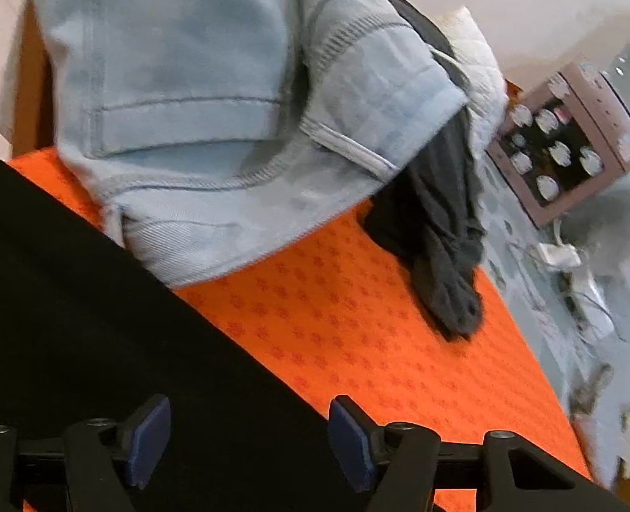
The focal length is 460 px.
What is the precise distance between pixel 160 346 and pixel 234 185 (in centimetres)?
13.2

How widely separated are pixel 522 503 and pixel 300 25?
0.333m

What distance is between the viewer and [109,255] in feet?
0.767

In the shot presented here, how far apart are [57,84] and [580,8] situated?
4.074 feet

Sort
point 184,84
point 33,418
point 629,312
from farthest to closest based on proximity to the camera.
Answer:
point 629,312, point 184,84, point 33,418

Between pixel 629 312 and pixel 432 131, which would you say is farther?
pixel 629 312

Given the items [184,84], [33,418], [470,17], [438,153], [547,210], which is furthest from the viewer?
[547,210]

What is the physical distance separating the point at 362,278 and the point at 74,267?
0.271 metres

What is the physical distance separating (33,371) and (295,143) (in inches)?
8.91

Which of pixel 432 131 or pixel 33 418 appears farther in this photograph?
pixel 432 131

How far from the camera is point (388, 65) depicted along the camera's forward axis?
29.2 cm

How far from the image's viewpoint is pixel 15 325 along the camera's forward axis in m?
0.195

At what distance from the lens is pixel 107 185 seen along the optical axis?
25.7 centimetres

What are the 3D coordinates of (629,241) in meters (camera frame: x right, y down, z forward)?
(0.702, -0.048, 0.843)

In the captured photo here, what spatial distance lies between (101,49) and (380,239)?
0.324m

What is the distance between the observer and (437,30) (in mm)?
508

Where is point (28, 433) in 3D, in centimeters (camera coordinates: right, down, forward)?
(-13.7, 8.5, 17.7)

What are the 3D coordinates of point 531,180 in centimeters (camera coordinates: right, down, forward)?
(51.3, -18.2, 98.6)

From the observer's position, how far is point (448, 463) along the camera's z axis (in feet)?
0.296

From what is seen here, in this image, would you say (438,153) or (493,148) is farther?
(493,148)

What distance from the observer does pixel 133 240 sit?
0.252 m

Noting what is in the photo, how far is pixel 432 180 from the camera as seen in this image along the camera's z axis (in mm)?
463

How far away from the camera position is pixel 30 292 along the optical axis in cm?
20.5
